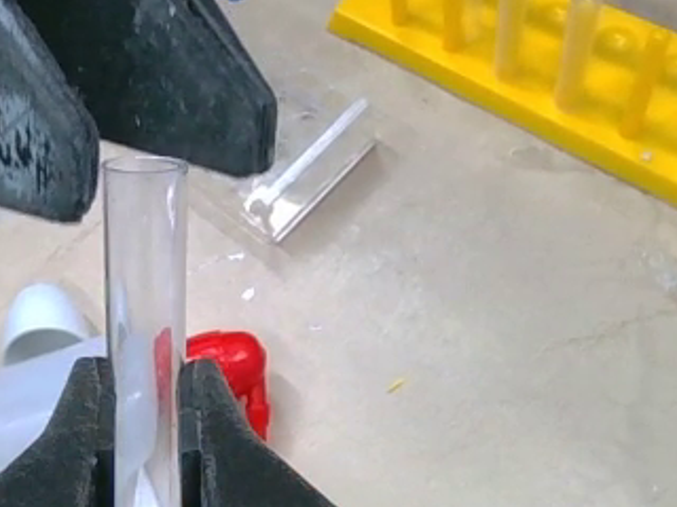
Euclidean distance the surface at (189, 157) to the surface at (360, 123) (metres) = 0.349
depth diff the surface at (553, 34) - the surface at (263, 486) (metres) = 0.389
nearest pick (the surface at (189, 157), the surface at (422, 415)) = surface at (189, 157)
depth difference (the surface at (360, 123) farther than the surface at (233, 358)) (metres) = 0.096
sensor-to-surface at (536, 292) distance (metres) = 0.432
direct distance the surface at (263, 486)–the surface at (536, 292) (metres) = 0.354
